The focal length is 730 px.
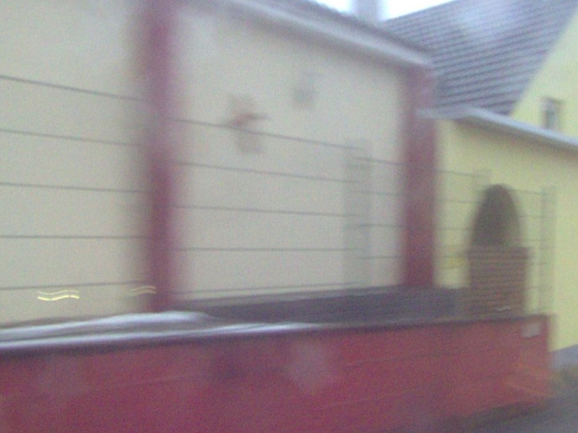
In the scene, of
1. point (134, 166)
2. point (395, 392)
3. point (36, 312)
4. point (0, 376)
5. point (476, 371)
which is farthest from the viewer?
point (476, 371)

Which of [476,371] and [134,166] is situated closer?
[134,166]

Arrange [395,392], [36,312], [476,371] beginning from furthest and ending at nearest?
1. [476,371]
2. [395,392]
3. [36,312]

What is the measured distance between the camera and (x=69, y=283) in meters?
5.78

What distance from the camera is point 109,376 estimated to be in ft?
12.4

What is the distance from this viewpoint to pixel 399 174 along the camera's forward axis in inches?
369

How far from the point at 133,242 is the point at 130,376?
99.2 inches

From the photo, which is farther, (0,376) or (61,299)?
(61,299)

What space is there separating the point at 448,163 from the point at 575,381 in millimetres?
3686

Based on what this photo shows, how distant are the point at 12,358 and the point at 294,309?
3.63 meters

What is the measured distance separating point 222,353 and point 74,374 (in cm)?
108

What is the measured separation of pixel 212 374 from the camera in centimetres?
438

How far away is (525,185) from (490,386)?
183 inches

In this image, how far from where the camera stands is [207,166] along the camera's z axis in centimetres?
694

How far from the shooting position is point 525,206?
36.7ft

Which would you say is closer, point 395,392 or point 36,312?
point 36,312

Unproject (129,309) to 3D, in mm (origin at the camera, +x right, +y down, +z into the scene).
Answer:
(-1390, 781, 6172)

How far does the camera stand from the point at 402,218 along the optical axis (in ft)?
30.9

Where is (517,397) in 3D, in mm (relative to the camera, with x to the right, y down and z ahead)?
(2371, 1828, 7690)

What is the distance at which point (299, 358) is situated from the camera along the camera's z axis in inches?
198

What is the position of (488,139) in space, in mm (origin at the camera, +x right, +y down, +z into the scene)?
(2634, -978, 10156)

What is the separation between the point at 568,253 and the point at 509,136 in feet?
9.51

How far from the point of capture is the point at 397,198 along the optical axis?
937 centimetres
